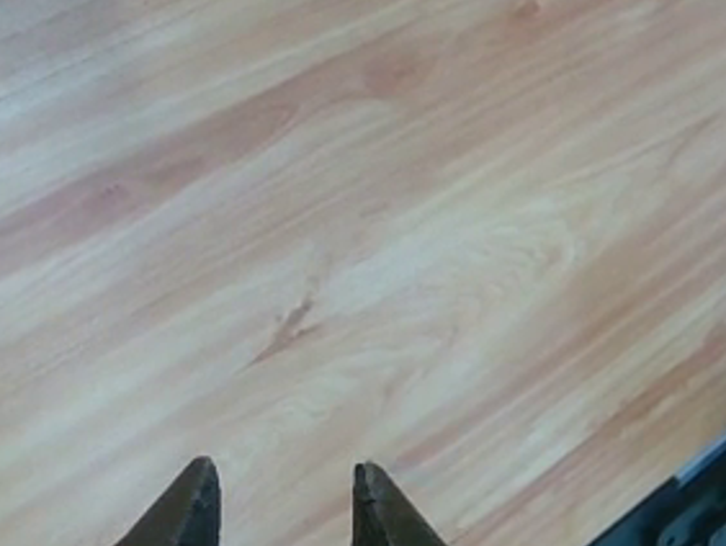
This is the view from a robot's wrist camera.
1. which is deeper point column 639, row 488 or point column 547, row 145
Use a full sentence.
From the camera's viewpoint, the farther of point column 639, row 488 and point column 547, row 145 is point column 639, row 488.
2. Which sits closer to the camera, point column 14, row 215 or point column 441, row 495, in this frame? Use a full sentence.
Out of point column 14, row 215 and point column 441, row 495, closest to the camera is point column 14, row 215.
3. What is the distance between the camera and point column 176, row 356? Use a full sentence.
Point column 176, row 356 lies at roughly 10.1 inches from the camera.
